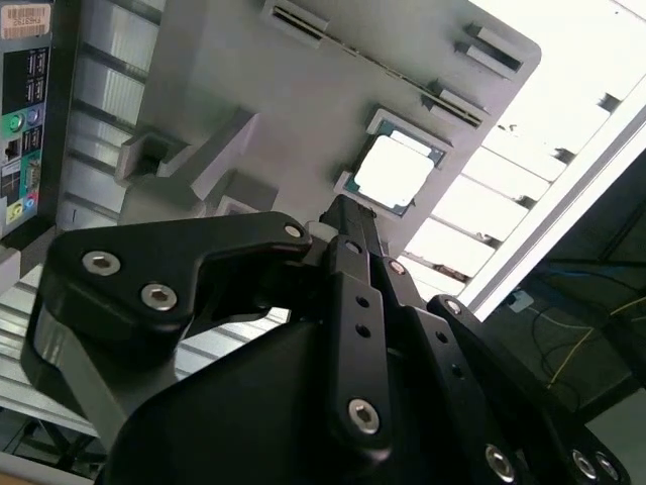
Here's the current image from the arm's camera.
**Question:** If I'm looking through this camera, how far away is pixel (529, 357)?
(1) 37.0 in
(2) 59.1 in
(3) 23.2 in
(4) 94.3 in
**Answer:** (2)

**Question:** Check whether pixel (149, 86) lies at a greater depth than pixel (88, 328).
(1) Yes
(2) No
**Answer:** (1)

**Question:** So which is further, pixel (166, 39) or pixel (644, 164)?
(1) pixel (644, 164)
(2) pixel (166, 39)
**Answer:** (1)

